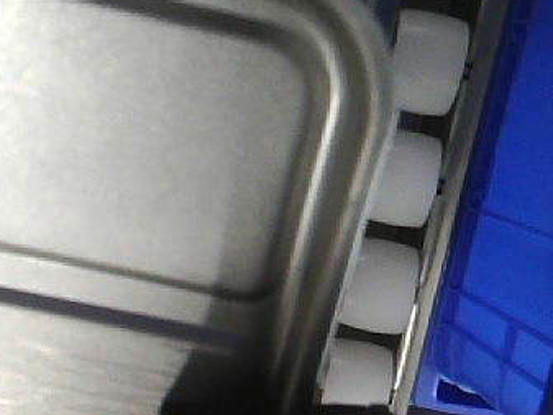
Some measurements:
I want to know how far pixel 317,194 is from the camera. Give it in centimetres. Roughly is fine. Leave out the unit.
10
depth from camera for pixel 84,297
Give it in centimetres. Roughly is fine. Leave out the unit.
11
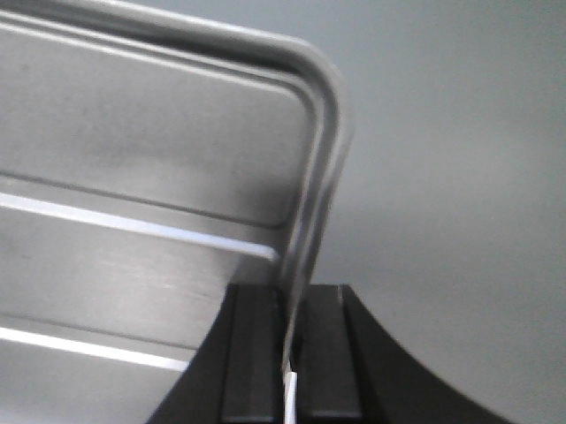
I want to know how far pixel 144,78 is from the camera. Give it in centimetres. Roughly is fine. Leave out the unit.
11
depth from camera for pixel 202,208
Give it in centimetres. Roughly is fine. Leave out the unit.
12
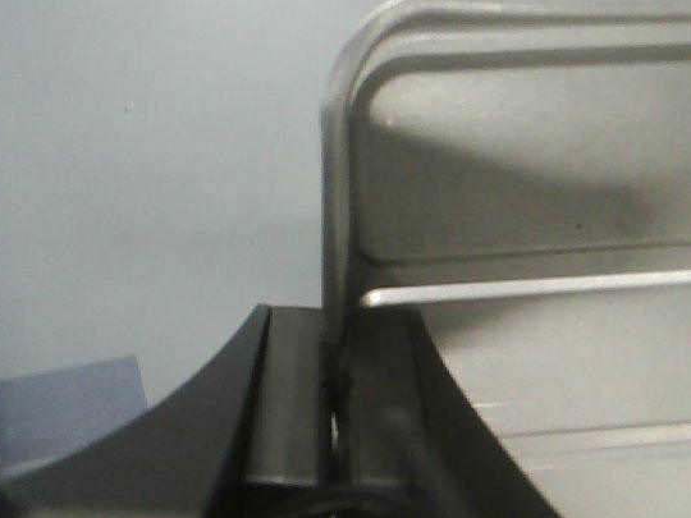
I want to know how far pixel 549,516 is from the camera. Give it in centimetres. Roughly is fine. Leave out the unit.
7
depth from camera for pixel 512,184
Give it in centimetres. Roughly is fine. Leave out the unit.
14
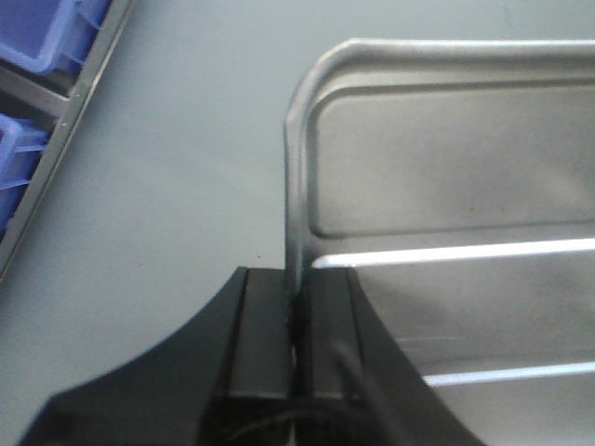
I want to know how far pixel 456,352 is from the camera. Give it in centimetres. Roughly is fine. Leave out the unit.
15
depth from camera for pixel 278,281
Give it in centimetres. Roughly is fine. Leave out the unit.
11
